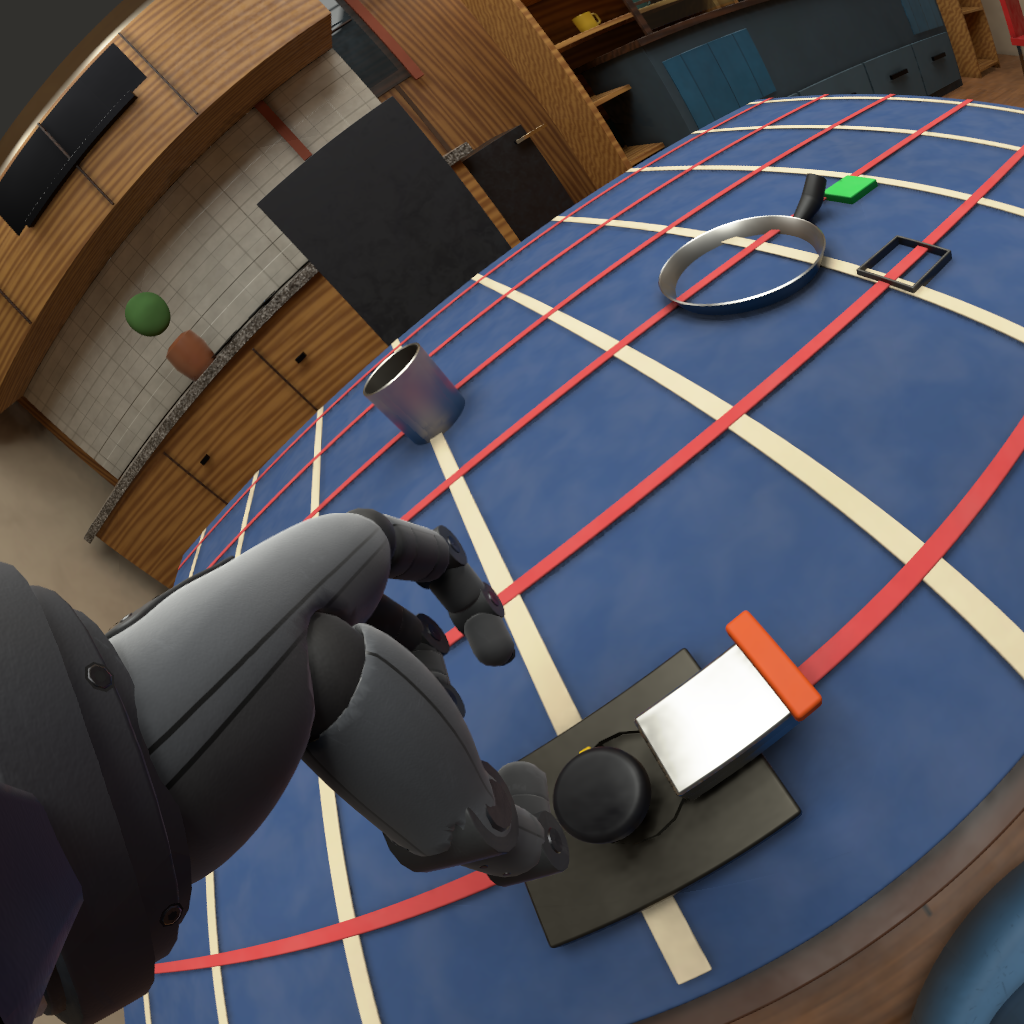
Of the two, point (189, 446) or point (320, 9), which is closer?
point (320, 9)

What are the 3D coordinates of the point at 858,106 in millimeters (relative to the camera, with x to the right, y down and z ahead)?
(585, -685, 502)

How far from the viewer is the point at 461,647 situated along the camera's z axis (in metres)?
0.326

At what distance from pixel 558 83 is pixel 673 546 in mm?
2396

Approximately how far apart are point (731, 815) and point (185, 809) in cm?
19.8

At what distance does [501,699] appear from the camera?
28.2cm

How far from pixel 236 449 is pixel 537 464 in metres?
2.602

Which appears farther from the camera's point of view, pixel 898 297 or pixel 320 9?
pixel 320 9

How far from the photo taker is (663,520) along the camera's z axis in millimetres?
294

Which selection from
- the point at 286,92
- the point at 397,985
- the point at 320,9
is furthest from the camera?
the point at 286,92

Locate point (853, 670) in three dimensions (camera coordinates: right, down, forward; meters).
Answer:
(0.151, 0.070, 0.179)

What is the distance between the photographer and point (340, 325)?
2.322m

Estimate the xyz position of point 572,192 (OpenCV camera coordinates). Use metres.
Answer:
(0.407, -2.150, 2.892)

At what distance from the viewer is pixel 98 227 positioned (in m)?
1.605

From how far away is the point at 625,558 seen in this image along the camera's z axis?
0.294 m

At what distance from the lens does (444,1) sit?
1910 mm

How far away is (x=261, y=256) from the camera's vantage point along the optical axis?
2.485 meters

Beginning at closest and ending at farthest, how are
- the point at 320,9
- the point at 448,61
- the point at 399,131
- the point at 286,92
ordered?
the point at 399,131 < the point at 320,9 < the point at 286,92 < the point at 448,61

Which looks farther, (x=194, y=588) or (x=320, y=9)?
(x=320, y=9)

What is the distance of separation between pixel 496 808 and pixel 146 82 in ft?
9.797

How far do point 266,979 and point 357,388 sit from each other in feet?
2.723

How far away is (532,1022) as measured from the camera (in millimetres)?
147
